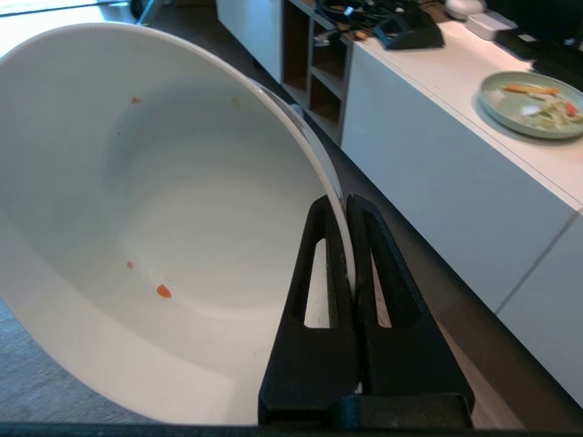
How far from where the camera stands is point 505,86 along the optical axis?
0.717 meters

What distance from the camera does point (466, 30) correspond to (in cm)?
89.9

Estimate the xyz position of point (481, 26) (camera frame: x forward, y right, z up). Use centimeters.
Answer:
(87.5, 43.7, 44.1)

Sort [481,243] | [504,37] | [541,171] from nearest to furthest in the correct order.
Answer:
[541,171] < [481,243] < [504,37]

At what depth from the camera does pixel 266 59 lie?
1375mm

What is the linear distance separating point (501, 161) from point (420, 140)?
0.187m

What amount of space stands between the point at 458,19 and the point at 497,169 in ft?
1.738

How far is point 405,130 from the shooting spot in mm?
793

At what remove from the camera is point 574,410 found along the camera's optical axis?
2.369 feet

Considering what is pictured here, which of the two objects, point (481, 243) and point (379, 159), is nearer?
point (481, 243)

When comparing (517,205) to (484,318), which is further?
(484,318)

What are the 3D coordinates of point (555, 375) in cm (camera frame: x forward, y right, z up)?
(64.5, 45.5, -27.0)

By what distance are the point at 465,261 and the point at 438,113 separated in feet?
0.961

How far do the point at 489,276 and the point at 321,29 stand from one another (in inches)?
28.33

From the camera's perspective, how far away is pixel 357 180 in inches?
45.07

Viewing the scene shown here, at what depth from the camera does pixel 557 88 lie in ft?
2.292

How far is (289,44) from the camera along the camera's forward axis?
1.197 m
